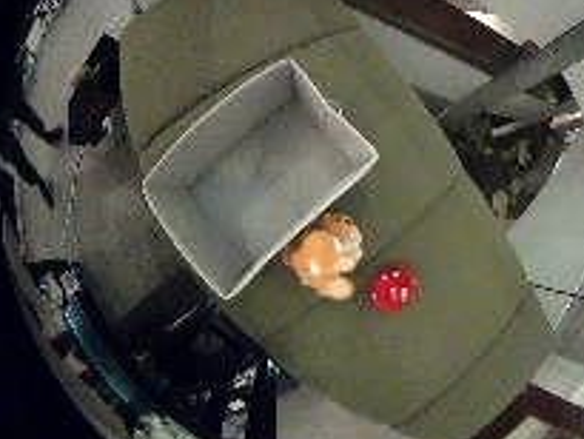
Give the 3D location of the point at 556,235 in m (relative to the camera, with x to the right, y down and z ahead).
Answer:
(3.350, 0.519, 1.402)

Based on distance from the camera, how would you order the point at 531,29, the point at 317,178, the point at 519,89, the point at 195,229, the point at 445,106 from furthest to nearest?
the point at 445,106
the point at 519,89
the point at 531,29
the point at 317,178
the point at 195,229

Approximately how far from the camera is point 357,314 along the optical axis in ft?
1.70

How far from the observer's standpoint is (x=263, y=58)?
0.49 m

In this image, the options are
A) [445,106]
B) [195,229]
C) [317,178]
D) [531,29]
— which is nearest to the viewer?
[195,229]

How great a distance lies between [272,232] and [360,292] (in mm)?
254

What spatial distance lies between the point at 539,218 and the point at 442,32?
453.6cm

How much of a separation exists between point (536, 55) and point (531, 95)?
1.51 m

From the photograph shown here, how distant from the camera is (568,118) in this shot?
1826 mm

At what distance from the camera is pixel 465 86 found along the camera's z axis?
314.6 centimetres

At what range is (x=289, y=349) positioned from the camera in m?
0.55

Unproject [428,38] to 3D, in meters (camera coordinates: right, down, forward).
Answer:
(2.553, -3.789, 2.761)

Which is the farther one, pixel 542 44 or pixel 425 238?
pixel 542 44

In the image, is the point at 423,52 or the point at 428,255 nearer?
the point at 428,255

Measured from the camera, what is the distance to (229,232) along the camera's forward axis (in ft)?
1.68

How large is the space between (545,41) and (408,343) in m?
5.17

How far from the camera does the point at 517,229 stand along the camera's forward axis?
7.384 ft

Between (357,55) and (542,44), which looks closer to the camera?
(357,55)

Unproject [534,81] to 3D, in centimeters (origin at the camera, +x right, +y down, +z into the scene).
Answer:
(463.2, -263.3, 171.2)

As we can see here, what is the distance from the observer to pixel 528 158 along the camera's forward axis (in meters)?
3.10

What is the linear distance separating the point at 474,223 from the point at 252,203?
23.96 inches

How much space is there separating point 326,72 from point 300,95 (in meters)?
0.16

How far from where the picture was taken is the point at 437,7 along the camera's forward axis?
2.55 metres
